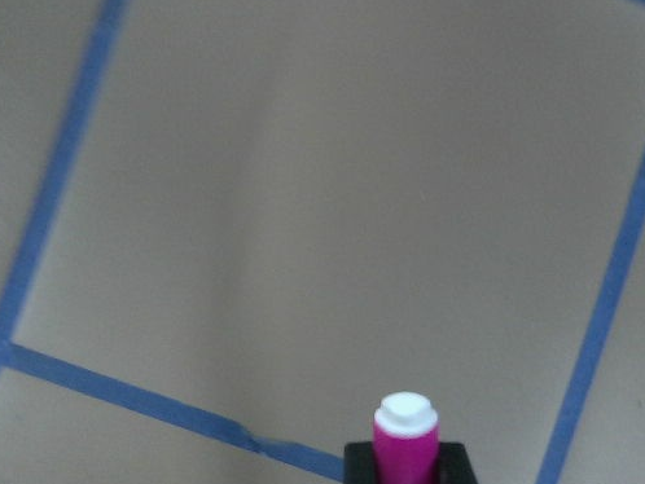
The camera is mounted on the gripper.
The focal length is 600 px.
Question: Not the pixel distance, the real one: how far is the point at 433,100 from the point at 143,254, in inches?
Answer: approximately 5.3 in

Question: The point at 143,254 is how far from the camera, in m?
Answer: approximately 0.247 m

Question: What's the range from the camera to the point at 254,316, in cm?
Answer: approximately 24.9 cm

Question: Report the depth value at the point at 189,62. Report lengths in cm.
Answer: approximately 24.7 cm

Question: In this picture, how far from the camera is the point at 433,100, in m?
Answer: approximately 0.250 m

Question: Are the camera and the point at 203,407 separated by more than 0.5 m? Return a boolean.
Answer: false

